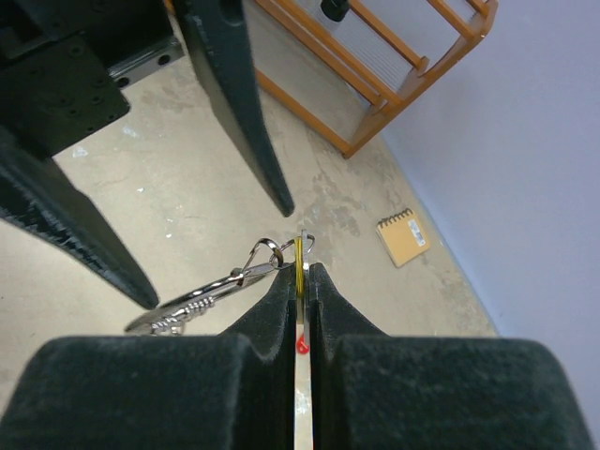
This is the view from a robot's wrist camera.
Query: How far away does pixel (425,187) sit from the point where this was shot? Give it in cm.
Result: About 75.9 cm
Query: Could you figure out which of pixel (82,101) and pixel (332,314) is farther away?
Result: Pixel (82,101)
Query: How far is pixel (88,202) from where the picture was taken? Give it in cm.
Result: About 14.8 cm
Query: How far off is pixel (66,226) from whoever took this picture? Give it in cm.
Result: About 11.5 cm
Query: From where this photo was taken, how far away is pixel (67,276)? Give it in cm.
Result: About 40.7 cm
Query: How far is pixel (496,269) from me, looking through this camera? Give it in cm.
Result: About 70.8 cm
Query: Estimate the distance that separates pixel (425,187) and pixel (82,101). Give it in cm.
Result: About 70.2 cm
